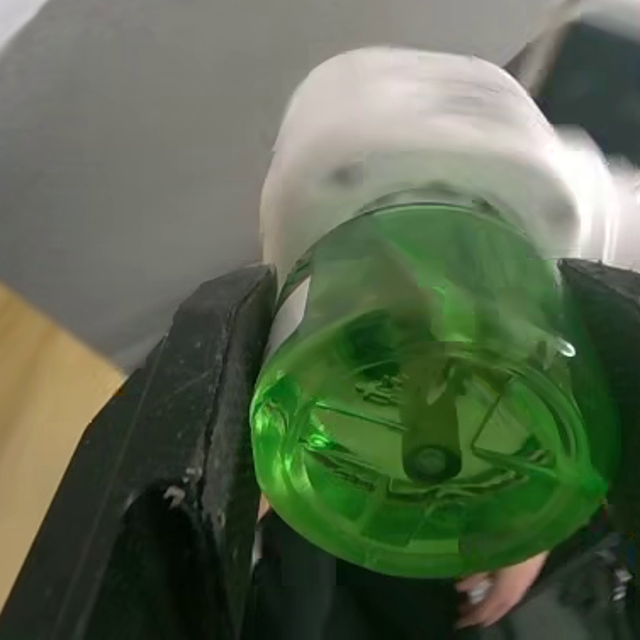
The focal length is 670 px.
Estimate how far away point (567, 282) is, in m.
0.092
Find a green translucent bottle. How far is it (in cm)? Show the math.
Position in the image: (437, 440)
Edges: (345, 223), (488, 568)
Apparent size = √((488 − 345)² + (568 − 223)²) = 373 px
True size ≈ 4.7 cm
Distance = focal length × true size ÷ apparent size = 670 × 4.7 ÷ 373 = 8.4 cm
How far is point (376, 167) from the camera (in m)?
0.103
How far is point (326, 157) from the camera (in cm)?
10.6
